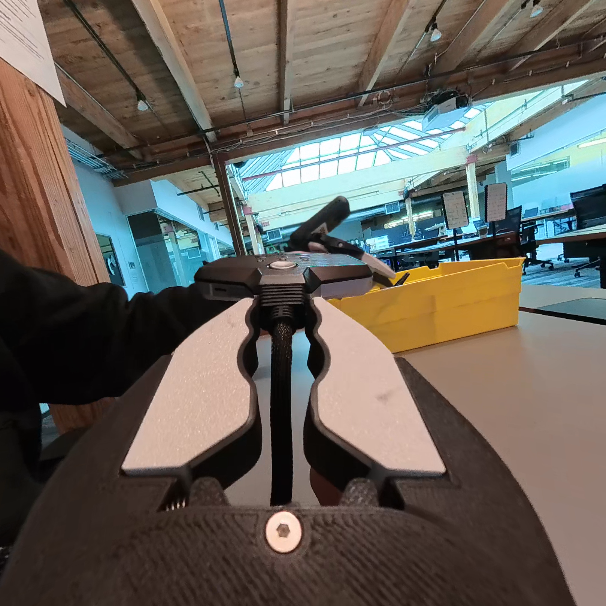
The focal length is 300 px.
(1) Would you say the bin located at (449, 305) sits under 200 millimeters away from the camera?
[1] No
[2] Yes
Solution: [1] No
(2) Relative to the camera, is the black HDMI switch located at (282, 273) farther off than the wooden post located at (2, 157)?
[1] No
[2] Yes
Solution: [1] No
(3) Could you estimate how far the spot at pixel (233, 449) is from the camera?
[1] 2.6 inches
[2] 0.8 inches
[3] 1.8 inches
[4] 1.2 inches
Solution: [1] 2.6 inches
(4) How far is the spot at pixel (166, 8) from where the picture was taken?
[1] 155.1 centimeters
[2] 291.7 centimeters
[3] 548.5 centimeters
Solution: [2] 291.7 centimeters
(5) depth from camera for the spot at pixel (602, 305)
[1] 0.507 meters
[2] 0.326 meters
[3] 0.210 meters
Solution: [1] 0.507 meters
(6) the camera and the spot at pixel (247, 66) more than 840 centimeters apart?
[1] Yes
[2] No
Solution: [2] No
